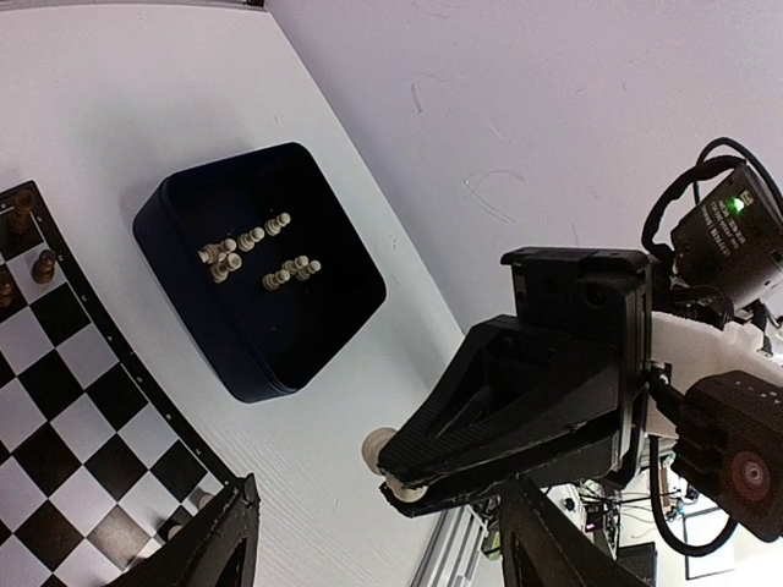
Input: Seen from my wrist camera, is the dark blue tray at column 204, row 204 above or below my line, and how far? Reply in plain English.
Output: To bring the jaws onto the dark blue tray vertically in the wrist view, the gripper should travel 0.6 cm up.
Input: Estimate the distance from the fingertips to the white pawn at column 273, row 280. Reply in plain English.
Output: The separation between the fingertips and the white pawn at column 273, row 280 measures 29.8 cm.
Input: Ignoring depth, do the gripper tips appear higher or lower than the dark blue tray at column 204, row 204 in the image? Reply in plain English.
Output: The gripper tips are lower in the image.
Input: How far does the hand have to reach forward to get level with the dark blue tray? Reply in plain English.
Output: Along the gripper's pointing direction, the dark blue tray lies ahead of the fingertips by 28.1 cm.
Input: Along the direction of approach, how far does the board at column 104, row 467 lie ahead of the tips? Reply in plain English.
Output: Projected onto the approach axis, the distance from the fingertips to the board comes to 6.9 cm.
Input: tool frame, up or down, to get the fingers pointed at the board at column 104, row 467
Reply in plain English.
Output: In the gripper's frame, pointing straight at the board at column 104, row 467 requires the gripper to move down.
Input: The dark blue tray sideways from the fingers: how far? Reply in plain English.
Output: The sideways correction needed to align the end effector with the dark blue tray is 15.7 cm to the left.
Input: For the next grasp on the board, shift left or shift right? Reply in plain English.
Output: The lateral correction needed for the board is to the left.
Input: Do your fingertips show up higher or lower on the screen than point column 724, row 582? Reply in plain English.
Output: In the image, the fingertips appear higher than point column 724, row 582.
